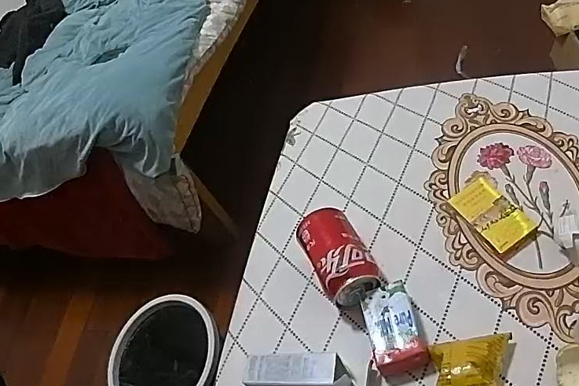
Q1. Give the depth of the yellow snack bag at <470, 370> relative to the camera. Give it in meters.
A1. 0.390 m

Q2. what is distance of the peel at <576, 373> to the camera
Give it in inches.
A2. 15.1 in

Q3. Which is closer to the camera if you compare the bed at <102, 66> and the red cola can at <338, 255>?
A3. the red cola can

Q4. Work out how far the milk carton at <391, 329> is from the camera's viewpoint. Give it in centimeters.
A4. 46.4 cm

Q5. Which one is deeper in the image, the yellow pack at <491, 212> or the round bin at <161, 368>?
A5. the round bin

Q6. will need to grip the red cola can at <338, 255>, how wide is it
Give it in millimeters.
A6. 58 mm

